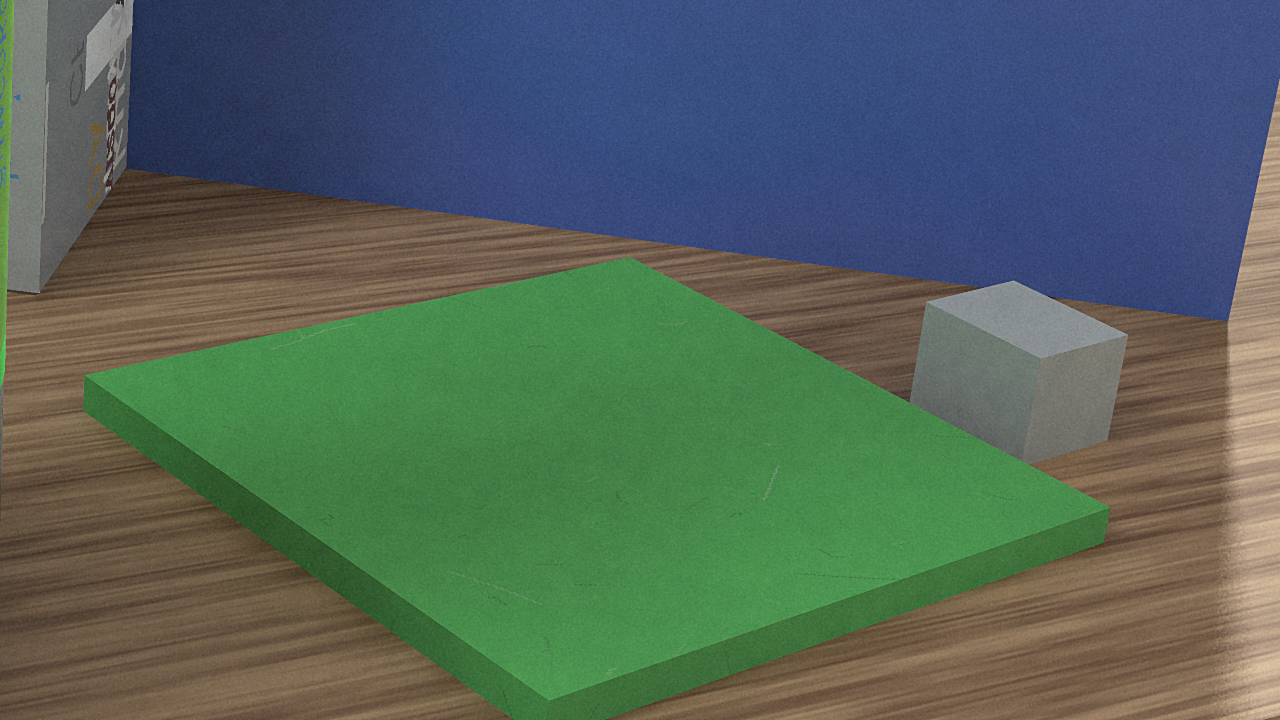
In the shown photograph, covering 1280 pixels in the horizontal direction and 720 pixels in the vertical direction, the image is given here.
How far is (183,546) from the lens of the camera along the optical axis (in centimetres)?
37.0

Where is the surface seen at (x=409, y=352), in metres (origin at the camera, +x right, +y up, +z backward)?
(-0.035, 0.001, -0.422)

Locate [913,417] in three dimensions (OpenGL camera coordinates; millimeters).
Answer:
(41, -9, -421)

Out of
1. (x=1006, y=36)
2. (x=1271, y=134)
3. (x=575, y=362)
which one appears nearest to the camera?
(x=575, y=362)

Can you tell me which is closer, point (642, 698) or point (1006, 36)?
point (642, 698)

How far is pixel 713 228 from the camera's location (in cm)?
49.0

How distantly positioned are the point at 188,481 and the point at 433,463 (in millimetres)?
34

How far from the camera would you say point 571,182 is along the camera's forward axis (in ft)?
1.605

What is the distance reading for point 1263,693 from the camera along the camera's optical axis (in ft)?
1.202

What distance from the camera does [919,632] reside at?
371mm

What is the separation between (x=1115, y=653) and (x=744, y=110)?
0.472 ft

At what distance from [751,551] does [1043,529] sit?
0.146ft

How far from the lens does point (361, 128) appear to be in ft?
1.604

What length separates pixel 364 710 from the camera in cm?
33.7

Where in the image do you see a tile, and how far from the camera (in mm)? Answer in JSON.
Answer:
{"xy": [590, 483], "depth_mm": 388}

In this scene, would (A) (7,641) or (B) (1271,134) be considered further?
(B) (1271,134)

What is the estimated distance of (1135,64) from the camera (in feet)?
1.548

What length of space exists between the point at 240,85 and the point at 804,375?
12.1 centimetres
